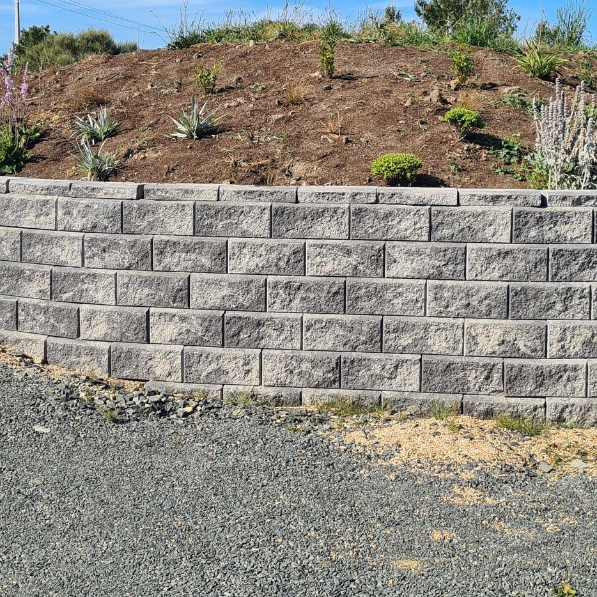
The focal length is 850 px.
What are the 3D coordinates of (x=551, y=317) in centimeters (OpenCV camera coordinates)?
(183, 13, 621)

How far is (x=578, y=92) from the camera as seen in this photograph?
7.29 m

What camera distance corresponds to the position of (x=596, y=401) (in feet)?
20.7

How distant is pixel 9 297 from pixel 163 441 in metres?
2.39

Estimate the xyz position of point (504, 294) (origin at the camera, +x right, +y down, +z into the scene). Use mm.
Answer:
(1487, -32, 6175)

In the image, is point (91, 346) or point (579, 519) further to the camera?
point (91, 346)

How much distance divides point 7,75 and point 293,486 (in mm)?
7602

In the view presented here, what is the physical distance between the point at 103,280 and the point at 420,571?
364 cm

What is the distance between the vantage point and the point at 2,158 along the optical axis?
8.34 meters

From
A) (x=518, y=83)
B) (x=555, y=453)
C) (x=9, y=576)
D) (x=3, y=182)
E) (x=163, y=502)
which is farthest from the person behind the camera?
(x=518, y=83)

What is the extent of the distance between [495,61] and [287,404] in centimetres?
532

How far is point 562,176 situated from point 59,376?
4353mm

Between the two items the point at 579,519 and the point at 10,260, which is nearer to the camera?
the point at 579,519

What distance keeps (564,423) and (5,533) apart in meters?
3.88

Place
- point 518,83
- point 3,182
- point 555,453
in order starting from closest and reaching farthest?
point 555,453 → point 3,182 → point 518,83

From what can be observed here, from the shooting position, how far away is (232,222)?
6.38 m

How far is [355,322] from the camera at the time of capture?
6.25 metres

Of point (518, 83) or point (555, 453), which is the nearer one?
point (555, 453)

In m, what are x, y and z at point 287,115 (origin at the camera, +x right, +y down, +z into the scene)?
(-0.11, -1.83, 8.37)

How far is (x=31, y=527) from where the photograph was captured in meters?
4.60

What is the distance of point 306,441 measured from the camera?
577cm

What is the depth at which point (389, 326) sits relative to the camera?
623 cm

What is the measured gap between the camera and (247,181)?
732 centimetres
